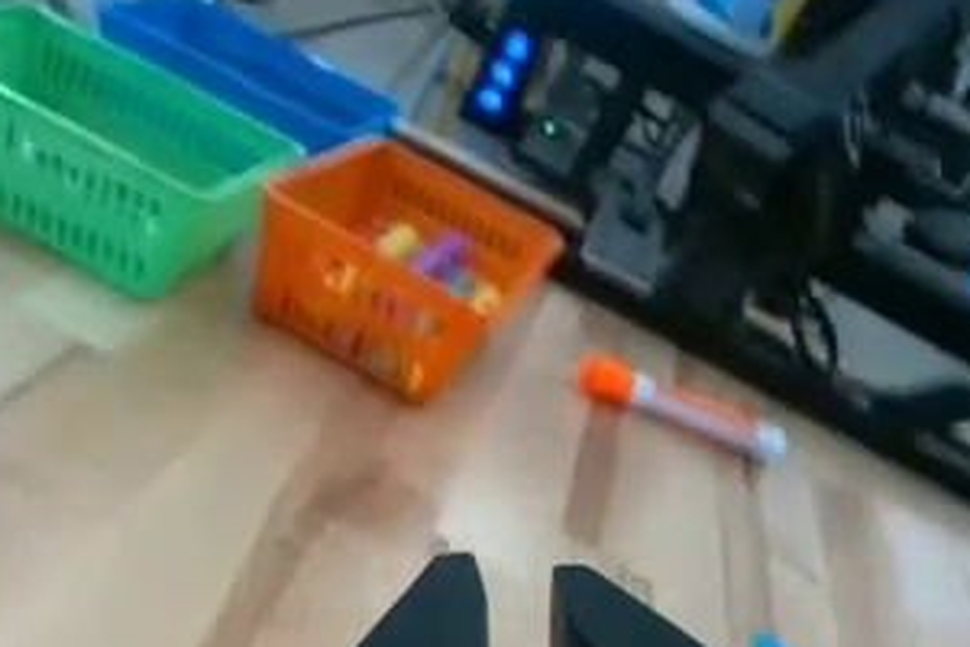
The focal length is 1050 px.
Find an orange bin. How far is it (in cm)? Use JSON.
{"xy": [347, 299], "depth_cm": 43.0}
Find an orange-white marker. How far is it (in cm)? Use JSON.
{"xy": [612, 383], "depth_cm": 53.3}
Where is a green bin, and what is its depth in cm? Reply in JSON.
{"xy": [69, 137], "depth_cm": 38.6}
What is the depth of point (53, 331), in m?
0.37
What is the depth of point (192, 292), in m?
0.44
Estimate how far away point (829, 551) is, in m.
0.51
